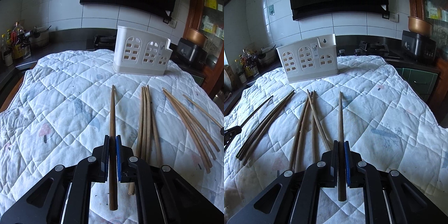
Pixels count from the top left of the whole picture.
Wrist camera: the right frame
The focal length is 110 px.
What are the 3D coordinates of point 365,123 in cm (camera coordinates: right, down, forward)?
(5.3, 2.2, 19.1)

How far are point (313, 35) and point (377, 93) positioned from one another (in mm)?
988

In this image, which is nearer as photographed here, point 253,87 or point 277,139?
point 277,139

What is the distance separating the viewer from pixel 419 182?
92mm

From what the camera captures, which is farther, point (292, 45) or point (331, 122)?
point (292, 45)

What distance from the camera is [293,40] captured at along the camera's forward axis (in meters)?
0.86

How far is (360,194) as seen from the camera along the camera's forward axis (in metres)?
0.10

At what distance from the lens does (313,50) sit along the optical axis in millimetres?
281

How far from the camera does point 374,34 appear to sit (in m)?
0.81

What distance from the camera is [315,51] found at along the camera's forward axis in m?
0.28

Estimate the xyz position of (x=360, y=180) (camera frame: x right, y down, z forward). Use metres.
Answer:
(0.017, 0.047, 0.061)

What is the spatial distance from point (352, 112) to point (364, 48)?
2.369 ft

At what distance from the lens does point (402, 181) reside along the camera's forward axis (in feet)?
0.16

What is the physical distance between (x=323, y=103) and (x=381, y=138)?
0.493ft

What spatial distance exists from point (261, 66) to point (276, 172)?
107.0cm

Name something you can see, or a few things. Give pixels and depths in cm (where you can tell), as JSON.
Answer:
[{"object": "black cooker", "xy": [418, 45]}, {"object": "stove", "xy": [374, 46], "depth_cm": 67.1}, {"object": "holder", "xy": [307, 60], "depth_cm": 30.1}]

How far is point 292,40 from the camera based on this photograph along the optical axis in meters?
0.85

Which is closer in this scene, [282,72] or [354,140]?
[354,140]
